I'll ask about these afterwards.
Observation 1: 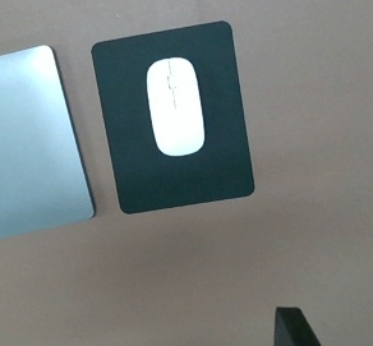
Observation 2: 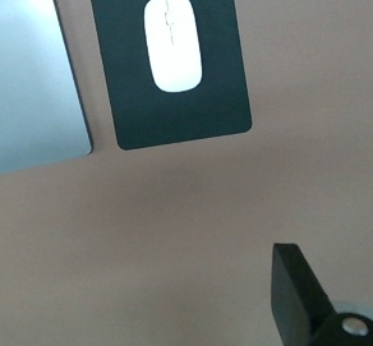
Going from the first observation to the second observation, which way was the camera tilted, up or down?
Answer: down
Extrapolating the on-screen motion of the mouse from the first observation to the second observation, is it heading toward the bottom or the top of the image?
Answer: the top
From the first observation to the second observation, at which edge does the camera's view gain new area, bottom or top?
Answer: bottom
